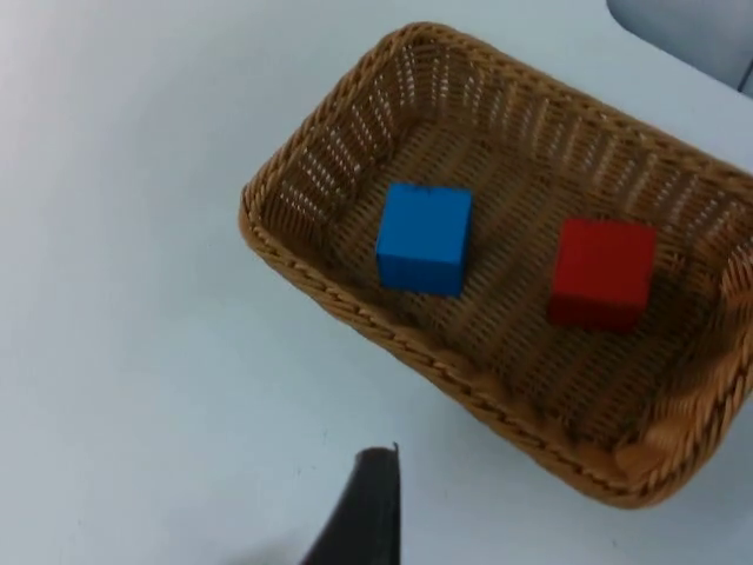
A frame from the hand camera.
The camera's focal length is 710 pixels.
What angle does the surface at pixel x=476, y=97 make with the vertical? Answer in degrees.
19 degrees

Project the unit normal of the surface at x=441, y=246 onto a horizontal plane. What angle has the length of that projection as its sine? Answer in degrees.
2 degrees

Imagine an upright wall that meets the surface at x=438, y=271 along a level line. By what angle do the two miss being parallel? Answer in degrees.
1 degree

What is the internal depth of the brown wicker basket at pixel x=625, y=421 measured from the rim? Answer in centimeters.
5.7cm

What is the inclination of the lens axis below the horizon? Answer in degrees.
65 degrees

